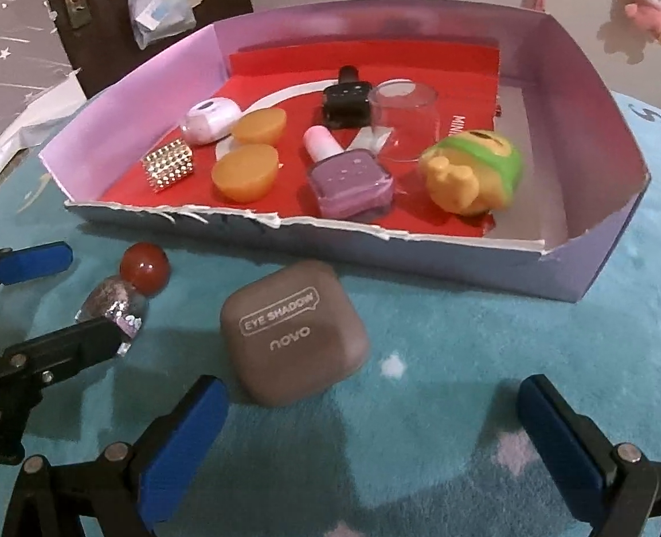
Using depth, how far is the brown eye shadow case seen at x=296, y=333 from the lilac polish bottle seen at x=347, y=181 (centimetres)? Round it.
7 centimetres

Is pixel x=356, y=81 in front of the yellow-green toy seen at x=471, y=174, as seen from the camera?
No

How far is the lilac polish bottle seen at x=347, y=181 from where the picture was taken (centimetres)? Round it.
15 centimetres

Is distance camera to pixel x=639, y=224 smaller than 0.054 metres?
No

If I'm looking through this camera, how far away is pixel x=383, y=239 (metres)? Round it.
0.11 metres

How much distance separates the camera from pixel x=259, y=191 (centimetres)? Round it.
18 centimetres

